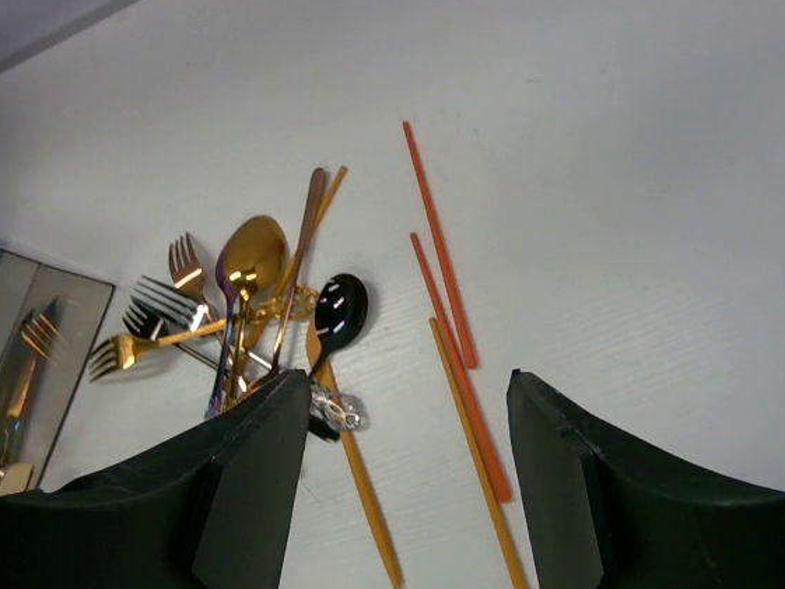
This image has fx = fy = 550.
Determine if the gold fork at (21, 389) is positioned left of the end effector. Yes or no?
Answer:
Yes
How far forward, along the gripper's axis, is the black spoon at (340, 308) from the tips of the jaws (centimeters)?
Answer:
15.9 centimeters
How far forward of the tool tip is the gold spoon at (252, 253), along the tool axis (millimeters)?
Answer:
210 millimeters
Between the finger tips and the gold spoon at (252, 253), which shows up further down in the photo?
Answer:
The finger tips
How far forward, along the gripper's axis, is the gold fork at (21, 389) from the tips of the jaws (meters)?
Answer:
0.162 meters
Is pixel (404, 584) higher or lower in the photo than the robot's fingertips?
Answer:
Lower
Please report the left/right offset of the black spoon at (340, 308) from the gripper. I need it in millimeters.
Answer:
Left: 44 millimeters
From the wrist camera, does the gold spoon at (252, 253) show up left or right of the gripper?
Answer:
Left
